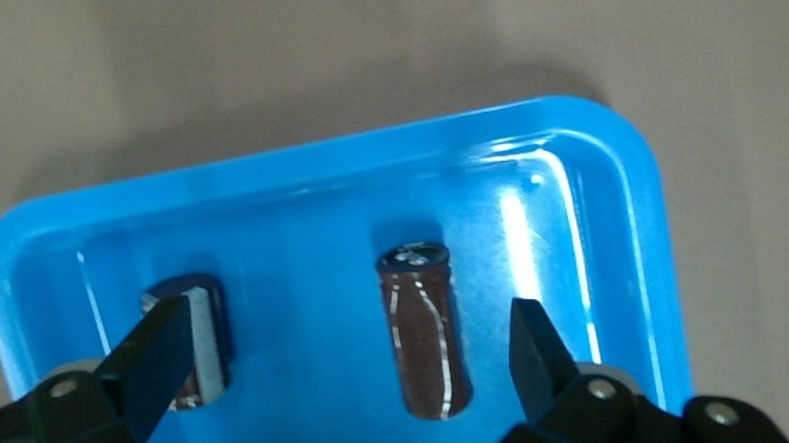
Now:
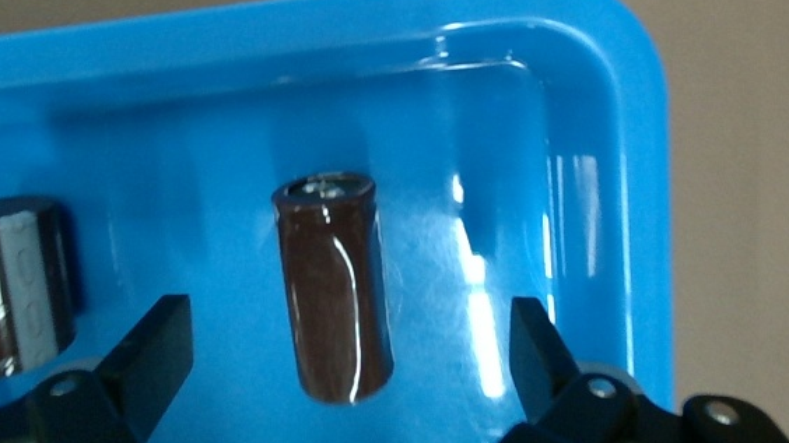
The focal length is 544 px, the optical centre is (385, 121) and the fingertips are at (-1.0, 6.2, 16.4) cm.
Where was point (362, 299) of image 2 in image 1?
[447, 339]
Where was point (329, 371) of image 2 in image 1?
[425, 395]
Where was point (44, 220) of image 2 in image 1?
[210, 292]
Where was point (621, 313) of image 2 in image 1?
[645, 335]
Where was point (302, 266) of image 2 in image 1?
[402, 317]
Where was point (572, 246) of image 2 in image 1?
[604, 286]
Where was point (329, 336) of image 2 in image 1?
[424, 368]
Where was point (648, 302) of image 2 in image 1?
[664, 326]
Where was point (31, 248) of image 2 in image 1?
[206, 314]
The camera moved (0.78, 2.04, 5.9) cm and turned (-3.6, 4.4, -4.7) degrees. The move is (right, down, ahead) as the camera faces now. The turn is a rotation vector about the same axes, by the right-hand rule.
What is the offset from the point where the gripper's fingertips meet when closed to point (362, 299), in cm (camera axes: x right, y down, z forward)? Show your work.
Match in image 1: (447, 339)
Lens distortion: small
With the camera's turn undone = (447, 339) rotated by (3.6, -4.4, 4.7) degrees = (388, 302)
Parallax in x = 388 - 362 = 26 px
Pixels from centre = 388 - 385 = 3 px
Depth = (focal length · move right - pixels from centre · move ahead) / parallax = (544 · 0.78 - 3 · 5.9) / 26 = (424.32 - 17.7) / 26 = 406.62 / 26 = 15.6 cm
Right of the camera = (x - centre x) · depth / focal length = (362 - 385) · 15.6 / 544 = -0.7 cm
Down from the camera = (y - centre y) · depth / focal length = (299 - 121) · 15.6 / 544 = 5.1 cm
From the fingertips = (right, down, depth) - fingertips = (-0.7, 5.1, 15.6) - (-1.0, 6.2, 16.4) = (0.3, -1.1, -0.8) cm
If I closed now, would that point be between the fingertips? maybe
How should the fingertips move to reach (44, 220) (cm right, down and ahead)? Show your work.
Match in image 1: (210, 292)
Lens distortion: small
With the camera's turn undone = (210, 292) rotated by (3.6, -4.4, 4.7) degrees = (154, 243)
Parallax in x = 154 - 44 = 110 px
Pixels from centre = 154 - 385 = -231 px
Depth = (focal length · move right - pixels from centre · move ahead) / parallax = (544 · 0.78 - (-231) · 5.9) / 110 = (424.32 - (-1362.9)) / 110 = 1787.22 / 110 = 16.2 cm
Right of the camera ≈ -10.3 cm
Down from the camera ≈ 3.0 cm
From the fingertips = (right, down, depth) - fingertips = (-10.3, 3.0, 16.2) - (-1.0, 6.2, 16.4) = (-9.3, -3.2, -0.2) cm
If I closed now, would that point be between the fingertips? no
